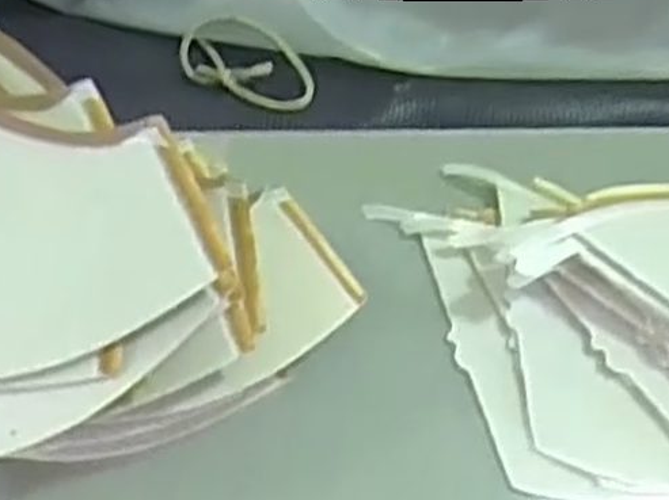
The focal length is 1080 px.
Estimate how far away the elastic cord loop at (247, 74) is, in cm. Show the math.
Opposite edges: (182, 36), (315, 87)
Real size ≈ 4.3 cm
Size in the image = sqrt((315 - 182)^2 + (87 - 36)^2) = 142 px
Depth = focal length * real size / size in the image = 1080 * 4.3 / 142 = 32.7 cm
